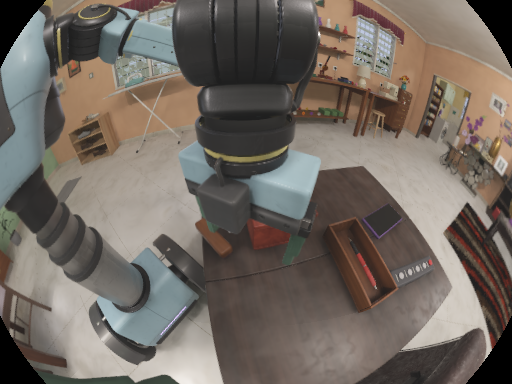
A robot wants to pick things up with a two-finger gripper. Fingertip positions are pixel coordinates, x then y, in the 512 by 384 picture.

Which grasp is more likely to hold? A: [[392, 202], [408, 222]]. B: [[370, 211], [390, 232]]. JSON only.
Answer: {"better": "B", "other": "misses"}

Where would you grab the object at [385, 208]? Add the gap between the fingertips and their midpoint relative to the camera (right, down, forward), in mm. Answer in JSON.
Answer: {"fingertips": [[373, 209], [393, 231]], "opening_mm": 90, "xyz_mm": [353, 79, 380]}

